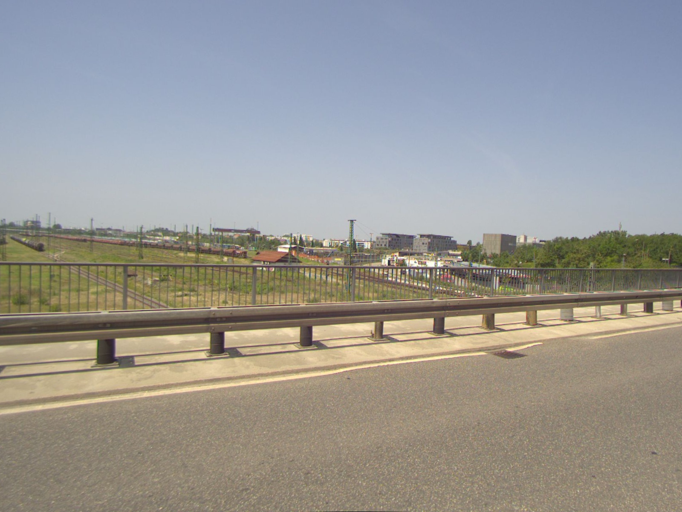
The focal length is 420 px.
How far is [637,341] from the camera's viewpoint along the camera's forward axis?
7.85 m

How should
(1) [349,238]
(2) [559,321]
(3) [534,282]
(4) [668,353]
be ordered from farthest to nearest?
(1) [349,238]
(3) [534,282]
(2) [559,321]
(4) [668,353]

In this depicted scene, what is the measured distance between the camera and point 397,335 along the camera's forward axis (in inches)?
285

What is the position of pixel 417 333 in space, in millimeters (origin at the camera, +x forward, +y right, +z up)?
(7371, 1346, -1322)

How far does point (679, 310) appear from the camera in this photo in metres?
11.8

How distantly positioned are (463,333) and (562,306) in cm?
351

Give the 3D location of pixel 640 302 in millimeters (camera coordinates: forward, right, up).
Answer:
(11675, 8626, -1283)

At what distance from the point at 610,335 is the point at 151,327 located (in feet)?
27.4

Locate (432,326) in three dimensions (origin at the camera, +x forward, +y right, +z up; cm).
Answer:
(767, 168, -125)

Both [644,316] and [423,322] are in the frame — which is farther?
[644,316]

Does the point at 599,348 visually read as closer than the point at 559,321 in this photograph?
Yes

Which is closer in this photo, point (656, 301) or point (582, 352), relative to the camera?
point (582, 352)

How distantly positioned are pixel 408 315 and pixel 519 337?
7.71 feet

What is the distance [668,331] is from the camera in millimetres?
8863

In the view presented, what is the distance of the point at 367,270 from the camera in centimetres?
1022

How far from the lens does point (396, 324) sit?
8190 mm

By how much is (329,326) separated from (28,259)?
16.6 feet

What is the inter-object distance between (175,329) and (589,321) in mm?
8720

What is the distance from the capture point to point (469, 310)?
7.71 metres

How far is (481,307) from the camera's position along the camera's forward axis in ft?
25.5

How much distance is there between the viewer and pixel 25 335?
4.74 metres

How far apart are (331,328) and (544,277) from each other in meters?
9.19

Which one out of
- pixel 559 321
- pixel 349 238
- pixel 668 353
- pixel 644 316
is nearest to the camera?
pixel 668 353
